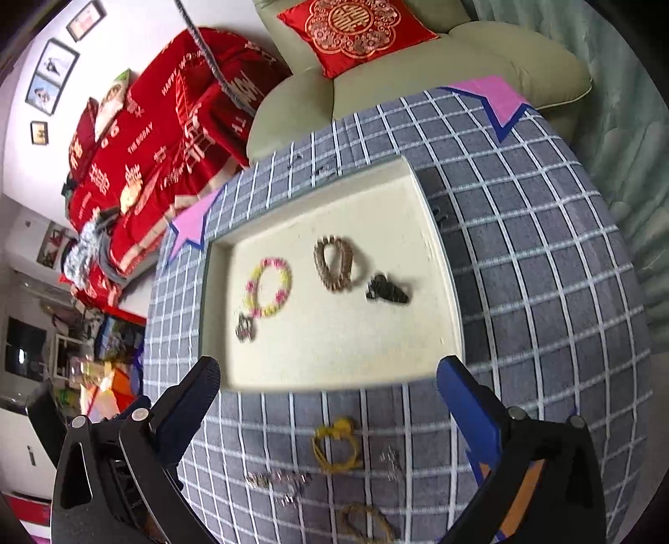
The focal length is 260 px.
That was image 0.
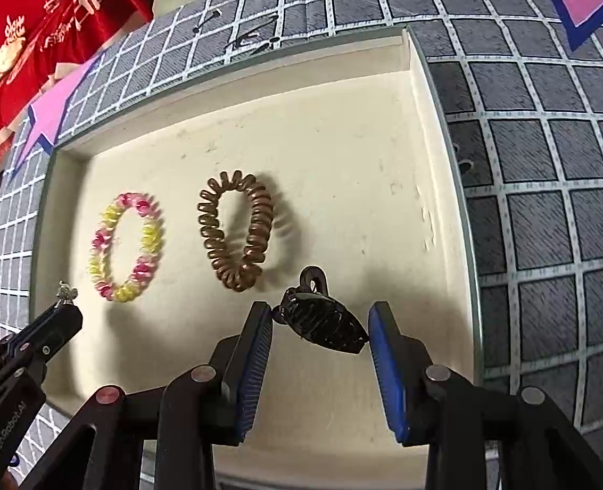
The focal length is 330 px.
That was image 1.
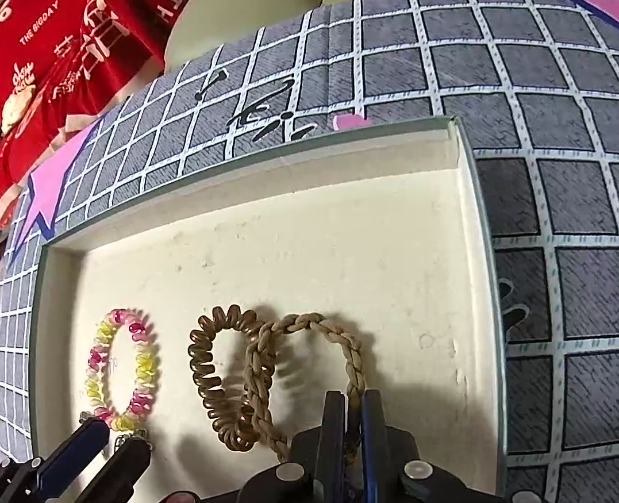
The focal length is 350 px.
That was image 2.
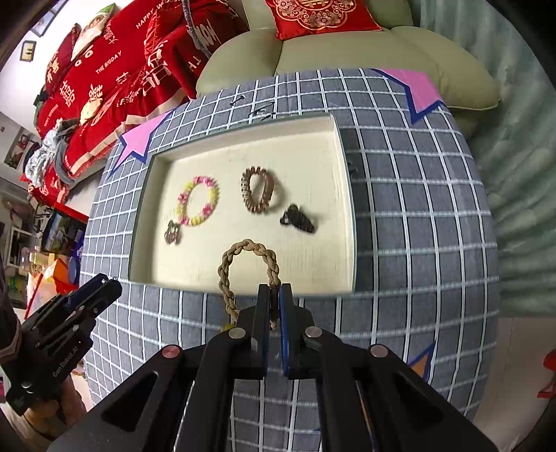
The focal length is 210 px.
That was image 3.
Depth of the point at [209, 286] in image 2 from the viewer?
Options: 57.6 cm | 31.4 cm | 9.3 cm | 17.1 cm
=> 17.1 cm
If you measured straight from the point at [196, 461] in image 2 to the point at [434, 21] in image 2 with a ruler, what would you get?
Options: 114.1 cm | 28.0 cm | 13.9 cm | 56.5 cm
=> 28.0 cm
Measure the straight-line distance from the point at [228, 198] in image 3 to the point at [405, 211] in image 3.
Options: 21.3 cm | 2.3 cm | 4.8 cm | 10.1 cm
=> 21.3 cm
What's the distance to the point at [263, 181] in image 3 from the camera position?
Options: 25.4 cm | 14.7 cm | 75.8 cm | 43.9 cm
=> 25.4 cm
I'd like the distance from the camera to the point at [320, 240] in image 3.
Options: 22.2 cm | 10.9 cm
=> 22.2 cm
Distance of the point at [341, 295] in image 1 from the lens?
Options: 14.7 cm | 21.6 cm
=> 14.7 cm
